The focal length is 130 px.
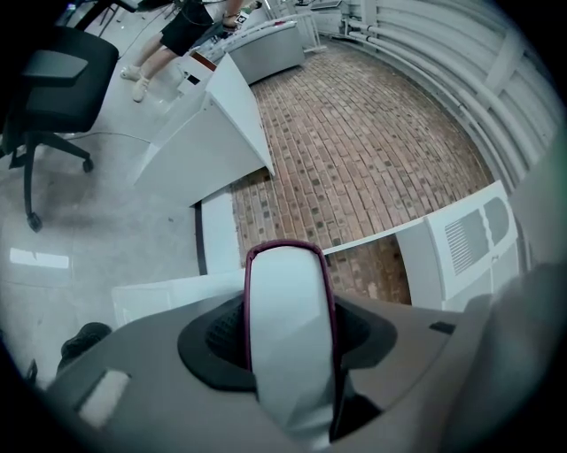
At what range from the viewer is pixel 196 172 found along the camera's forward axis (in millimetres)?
642

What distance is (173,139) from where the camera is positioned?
41.7 cm

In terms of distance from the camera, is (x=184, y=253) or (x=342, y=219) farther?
(x=184, y=253)

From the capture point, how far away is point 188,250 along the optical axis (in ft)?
2.707

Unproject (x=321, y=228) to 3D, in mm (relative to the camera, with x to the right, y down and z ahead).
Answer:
(198, 26, 731)

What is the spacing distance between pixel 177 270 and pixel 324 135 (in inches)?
53.08

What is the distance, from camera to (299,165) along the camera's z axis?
83.9cm

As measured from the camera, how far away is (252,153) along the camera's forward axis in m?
0.651

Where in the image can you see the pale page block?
(288, 335)

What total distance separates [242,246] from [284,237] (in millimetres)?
298

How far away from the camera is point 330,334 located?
0.244 ft

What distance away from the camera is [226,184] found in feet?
2.723

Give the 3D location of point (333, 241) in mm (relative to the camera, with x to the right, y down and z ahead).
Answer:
(259, 97, 698)

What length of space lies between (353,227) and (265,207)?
54.5cm

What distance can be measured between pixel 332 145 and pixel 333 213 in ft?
1.568

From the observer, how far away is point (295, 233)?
0.770 meters
